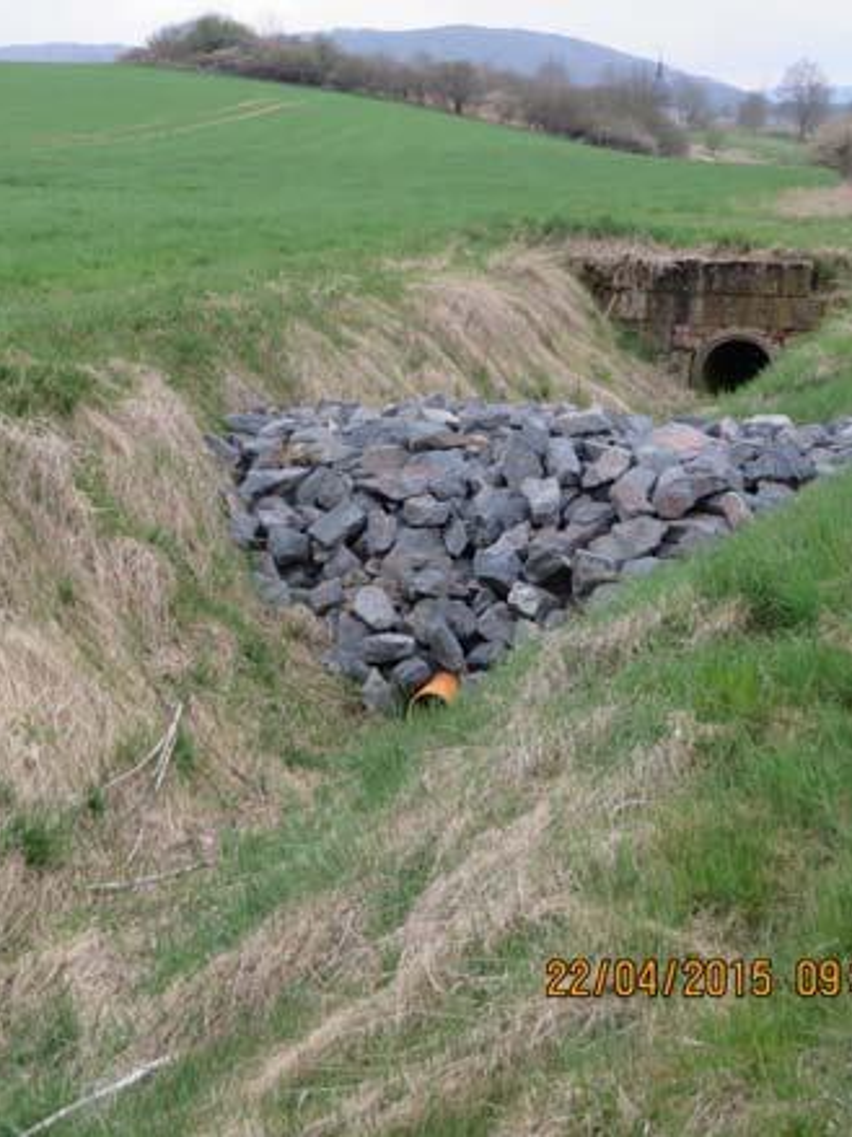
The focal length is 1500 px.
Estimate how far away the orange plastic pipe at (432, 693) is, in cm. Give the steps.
Edges: (412, 695), (459, 694)
True size ~ 30.3 cm
Size in the image = sqrt((459 - 412)**2 + (695 - 694)**2) = 47 px
Distance from the camera = focal length * true size / size in the image = 1500 * 30.3 / 47 = 967.0 cm
